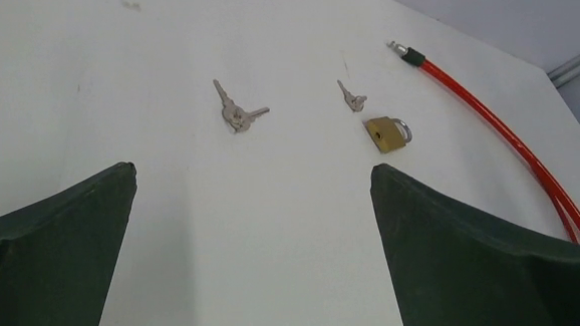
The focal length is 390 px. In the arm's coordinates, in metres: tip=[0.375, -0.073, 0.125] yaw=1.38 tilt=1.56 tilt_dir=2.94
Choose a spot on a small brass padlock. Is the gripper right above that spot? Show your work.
Small brass padlock: at (389, 132)
Going straight down, the gripper lands at: (158, 263)
Offset right in the picture ≈ 0.207 m
Offset up in the picture ≈ 0.159 m
Picture right, in the arm's axes = (cos(yaw), sin(yaw)) = (cos(1.38), sin(1.38)) = (0.190, 0.982)
Picture up, in the arm's axes = (-sin(yaw), cos(yaw)) = (-0.982, 0.190)
Move = offset right * picture right + offset up * picture up = 0.207 * (0.190, 0.982) + 0.159 * (-0.982, 0.190) = (-0.117, 0.233) m
Goal = tip + move = (0.375, -0.073) + (-0.117, 0.233) = (0.258, 0.160) m
Length of the move = sqrt((-0.117)^2 + 0.233^2) = 0.261 m
Lined up (within 0.02 m)? 0.261 >= 0.02, so no
